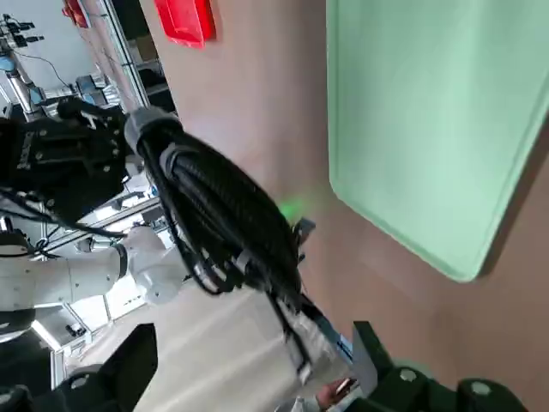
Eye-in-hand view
How far are you from the green tray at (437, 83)? Measure from the fingertips.
=> 30 cm
